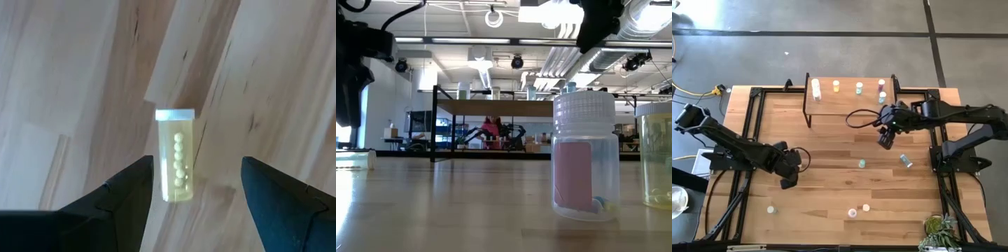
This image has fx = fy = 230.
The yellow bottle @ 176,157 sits 0.16m from the camera.
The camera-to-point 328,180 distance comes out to 0.15m.
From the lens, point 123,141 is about 0.17m away.
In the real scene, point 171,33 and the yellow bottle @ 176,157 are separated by 0.09m, point to point.
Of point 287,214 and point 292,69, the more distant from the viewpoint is point 292,69.
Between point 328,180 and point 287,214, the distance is 0.11m.
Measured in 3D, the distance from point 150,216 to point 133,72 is 0.11m.
